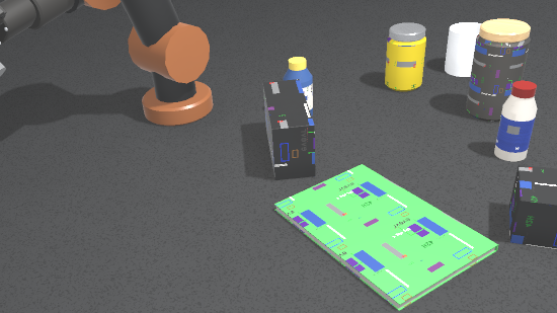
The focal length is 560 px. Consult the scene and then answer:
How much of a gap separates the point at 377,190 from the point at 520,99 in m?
0.234

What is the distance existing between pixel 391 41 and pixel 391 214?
414mm

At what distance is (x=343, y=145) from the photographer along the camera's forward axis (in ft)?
2.990

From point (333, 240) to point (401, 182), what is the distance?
6.80 inches

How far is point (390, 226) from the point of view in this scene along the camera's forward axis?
71.3 centimetres

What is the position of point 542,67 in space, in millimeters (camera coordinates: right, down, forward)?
(503, -169, 1120)

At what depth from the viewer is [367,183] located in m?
0.797

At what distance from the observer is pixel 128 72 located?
123.6cm

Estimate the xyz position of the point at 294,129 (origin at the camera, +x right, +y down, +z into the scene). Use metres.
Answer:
(0.022, -0.038, 0.792)

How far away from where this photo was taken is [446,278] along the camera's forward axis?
0.639m

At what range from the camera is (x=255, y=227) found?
0.741 m

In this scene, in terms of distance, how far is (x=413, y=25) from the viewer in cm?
104.1

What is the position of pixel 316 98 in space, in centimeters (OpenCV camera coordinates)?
(7.1, -10.8, 106.3)

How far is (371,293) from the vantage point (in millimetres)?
629

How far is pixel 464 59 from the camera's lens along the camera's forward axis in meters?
1.087

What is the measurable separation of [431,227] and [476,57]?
346 millimetres
